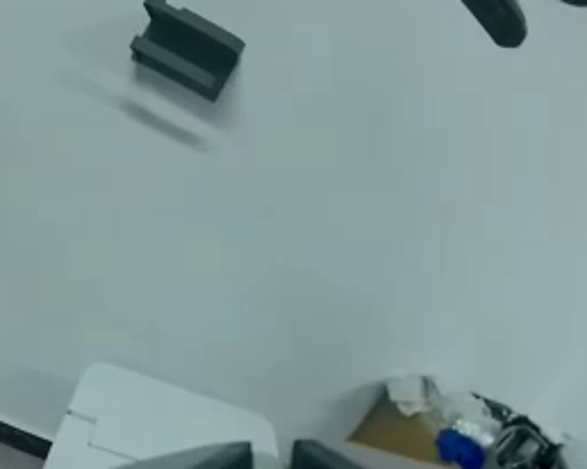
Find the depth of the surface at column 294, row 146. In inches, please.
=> roughly 25.9in
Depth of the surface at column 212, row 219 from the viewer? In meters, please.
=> roughly 0.658m
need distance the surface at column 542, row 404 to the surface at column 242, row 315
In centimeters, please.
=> roughly 122.8cm
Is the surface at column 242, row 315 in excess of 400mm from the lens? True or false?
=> true
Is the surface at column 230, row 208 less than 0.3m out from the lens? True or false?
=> false
